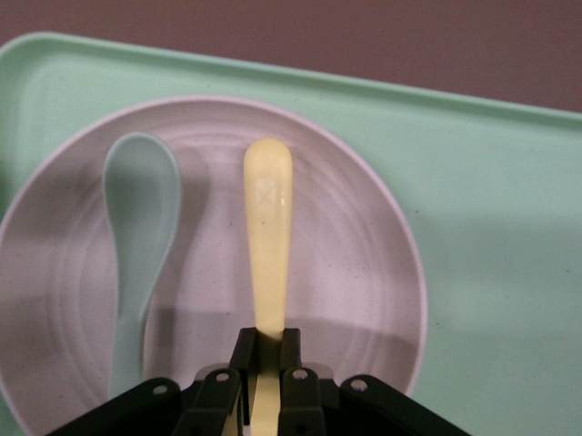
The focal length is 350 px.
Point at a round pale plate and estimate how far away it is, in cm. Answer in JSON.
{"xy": [356, 295], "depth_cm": 18.2}
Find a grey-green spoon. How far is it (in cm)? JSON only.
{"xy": [142, 181], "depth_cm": 15.7}
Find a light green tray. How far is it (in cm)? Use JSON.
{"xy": [482, 173], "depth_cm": 18.1}
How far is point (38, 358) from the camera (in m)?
0.168
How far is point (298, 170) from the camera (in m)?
0.175
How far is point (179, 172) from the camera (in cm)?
15.6
